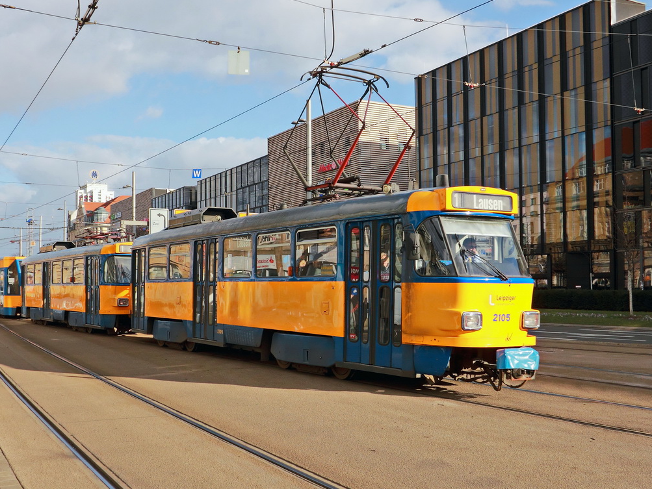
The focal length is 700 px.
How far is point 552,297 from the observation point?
38686 mm

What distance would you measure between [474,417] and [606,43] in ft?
114

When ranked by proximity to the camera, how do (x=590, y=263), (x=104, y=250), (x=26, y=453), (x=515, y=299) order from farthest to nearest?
(x=590, y=263), (x=104, y=250), (x=515, y=299), (x=26, y=453)

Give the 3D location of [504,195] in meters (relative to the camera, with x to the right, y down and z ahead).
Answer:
(2.58, -0.71, 10.10)

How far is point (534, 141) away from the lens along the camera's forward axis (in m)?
41.9

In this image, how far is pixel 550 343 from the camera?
18970 mm

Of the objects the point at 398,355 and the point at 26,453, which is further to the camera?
the point at 398,355

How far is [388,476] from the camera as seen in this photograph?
18.7ft

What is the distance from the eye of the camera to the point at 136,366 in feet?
44.9

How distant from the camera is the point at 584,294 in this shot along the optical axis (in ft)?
120

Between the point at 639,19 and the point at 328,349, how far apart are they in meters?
32.1

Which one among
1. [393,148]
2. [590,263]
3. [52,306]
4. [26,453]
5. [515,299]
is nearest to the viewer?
[26,453]

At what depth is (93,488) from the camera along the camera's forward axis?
558 cm

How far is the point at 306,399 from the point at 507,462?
399 cm

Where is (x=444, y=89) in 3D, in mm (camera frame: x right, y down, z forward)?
(8191, -10704, 48479)

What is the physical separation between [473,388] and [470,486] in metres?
5.23

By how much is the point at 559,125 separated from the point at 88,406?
36.3 m

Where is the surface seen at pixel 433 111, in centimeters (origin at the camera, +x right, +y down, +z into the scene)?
(763, -941, 4945)

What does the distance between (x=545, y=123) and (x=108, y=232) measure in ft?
85.6

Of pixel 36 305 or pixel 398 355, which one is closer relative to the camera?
pixel 398 355

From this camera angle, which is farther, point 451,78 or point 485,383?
point 451,78

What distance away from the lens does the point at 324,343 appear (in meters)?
11.3

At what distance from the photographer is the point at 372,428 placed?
752 centimetres
